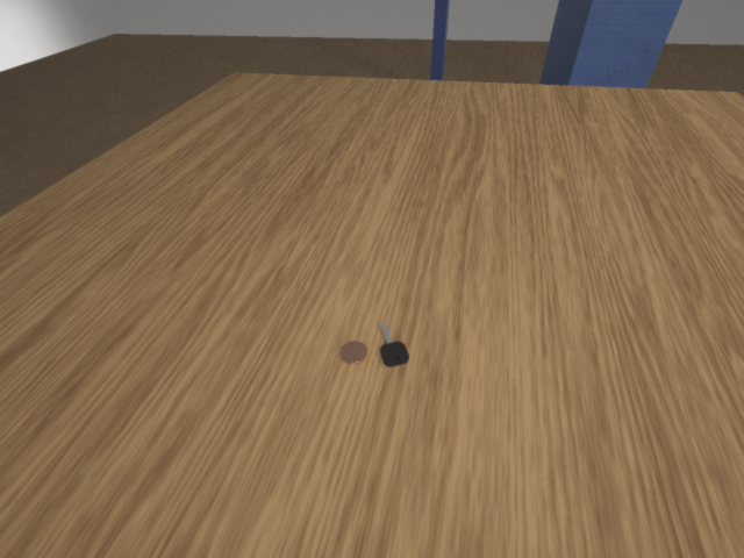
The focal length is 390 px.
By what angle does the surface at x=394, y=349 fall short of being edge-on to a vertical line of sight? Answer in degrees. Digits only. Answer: 90
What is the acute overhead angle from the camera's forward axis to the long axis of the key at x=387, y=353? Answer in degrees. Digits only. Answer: 13
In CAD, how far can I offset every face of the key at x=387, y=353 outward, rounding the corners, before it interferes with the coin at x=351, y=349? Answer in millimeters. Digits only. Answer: 12
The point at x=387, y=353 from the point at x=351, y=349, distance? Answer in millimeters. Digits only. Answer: 34
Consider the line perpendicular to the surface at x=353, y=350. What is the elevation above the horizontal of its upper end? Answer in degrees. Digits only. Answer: 90
